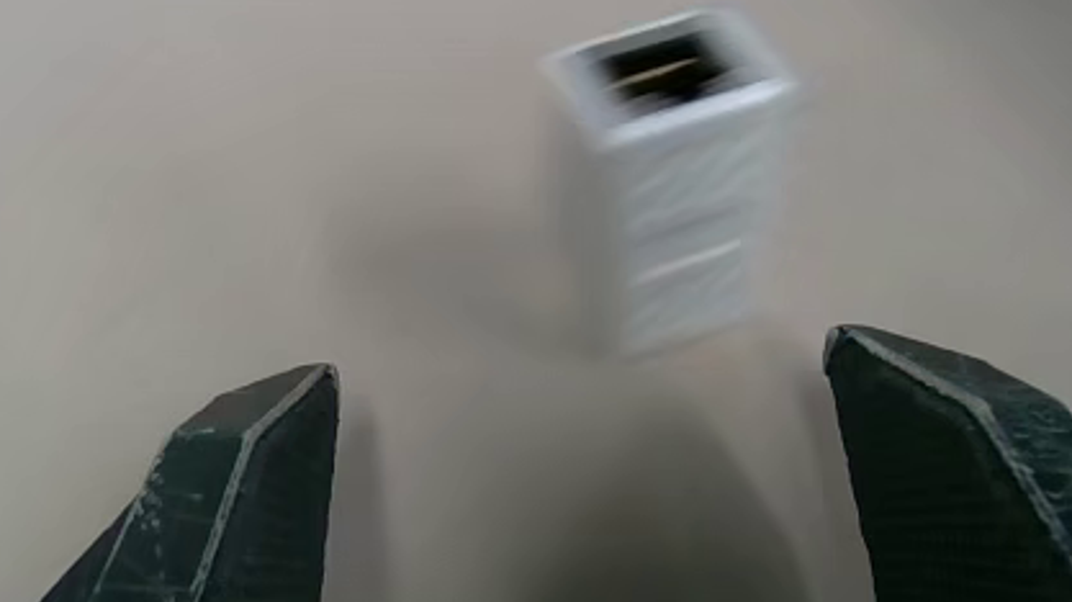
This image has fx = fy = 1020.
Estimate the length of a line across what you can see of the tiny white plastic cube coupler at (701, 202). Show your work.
True span ~ 3.5 cm
Edges: (661, 19), (728, 323)
Apparent span = sqrt((728 - 661)**2 + (323 - 19)**2) = 311 px
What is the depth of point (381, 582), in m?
0.10
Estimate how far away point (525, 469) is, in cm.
10.9
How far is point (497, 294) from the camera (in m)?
0.12
